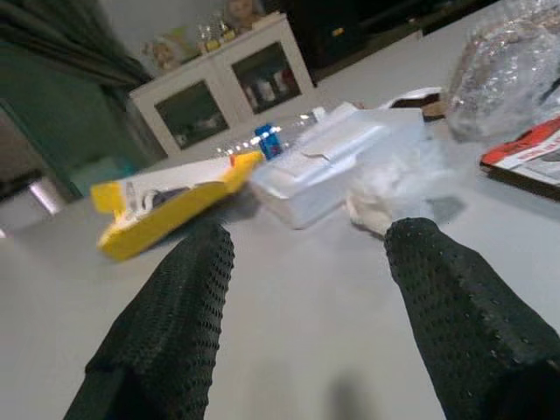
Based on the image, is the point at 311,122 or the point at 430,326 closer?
the point at 430,326

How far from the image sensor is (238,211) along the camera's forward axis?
371 millimetres

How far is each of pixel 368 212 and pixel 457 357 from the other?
0.158 metres

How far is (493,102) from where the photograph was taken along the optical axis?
0.265 m

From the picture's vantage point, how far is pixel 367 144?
0.307 meters

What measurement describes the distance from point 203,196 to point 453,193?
219mm

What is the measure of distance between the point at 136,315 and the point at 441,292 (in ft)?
0.200

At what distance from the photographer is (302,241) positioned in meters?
0.273

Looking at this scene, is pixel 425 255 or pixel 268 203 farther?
pixel 268 203

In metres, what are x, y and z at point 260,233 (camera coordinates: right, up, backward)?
(-0.021, -0.019, -0.313)

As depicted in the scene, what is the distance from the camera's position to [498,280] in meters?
0.068

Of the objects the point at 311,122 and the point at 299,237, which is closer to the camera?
the point at 299,237

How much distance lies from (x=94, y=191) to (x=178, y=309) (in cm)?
42.3

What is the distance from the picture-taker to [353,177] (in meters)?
0.293

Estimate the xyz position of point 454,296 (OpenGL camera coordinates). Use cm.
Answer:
(3.4, -1.7, -6.9)

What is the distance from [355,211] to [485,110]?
0.133 meters

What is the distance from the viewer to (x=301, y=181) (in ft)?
0.996

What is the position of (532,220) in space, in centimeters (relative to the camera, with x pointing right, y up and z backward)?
(13.5, -0.5, -19.0)

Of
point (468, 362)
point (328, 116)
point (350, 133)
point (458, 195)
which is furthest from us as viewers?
point (328, 116)

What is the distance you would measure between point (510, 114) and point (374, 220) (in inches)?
5.41

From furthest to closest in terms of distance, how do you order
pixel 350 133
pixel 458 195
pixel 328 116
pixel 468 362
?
pixel 328 116 > pixel 350 133 > pixel 458 195 > pixel 468 362

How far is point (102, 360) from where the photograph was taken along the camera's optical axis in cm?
5.8

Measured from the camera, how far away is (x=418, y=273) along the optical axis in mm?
85
